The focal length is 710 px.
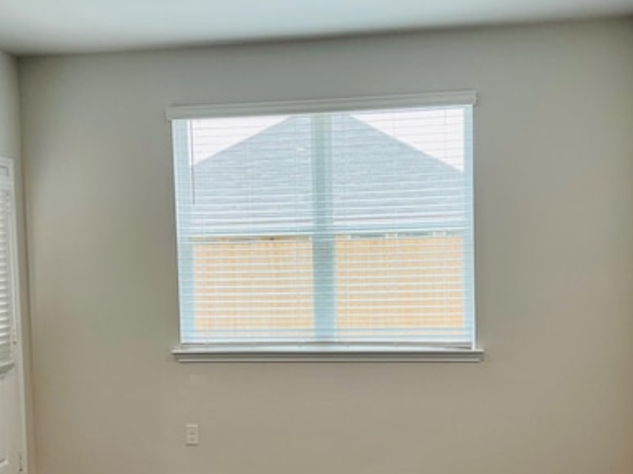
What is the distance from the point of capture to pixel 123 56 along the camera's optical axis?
414 centimetres

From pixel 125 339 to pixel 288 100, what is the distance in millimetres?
1663

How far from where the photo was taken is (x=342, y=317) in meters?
3.96

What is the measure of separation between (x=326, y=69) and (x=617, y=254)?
6.01 feet

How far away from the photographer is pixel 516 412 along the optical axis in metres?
3.77

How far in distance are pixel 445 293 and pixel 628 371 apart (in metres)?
1.03

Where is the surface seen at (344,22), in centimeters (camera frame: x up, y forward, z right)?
(108, 369, 14)

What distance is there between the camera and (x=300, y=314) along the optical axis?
3996 mm

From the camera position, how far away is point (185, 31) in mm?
3779

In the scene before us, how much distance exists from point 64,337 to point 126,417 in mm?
603

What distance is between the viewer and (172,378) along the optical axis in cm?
406

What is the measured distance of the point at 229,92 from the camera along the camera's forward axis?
4.05 meters

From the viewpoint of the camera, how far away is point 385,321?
3.92 meters

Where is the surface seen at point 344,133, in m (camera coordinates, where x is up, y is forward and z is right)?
(0.57, 3.96, 0.15)

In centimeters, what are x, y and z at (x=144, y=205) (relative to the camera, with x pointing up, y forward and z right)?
(18, 410, -99)

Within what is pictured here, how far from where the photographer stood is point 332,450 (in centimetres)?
392

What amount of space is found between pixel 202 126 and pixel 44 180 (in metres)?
0.99

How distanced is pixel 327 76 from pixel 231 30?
57cm
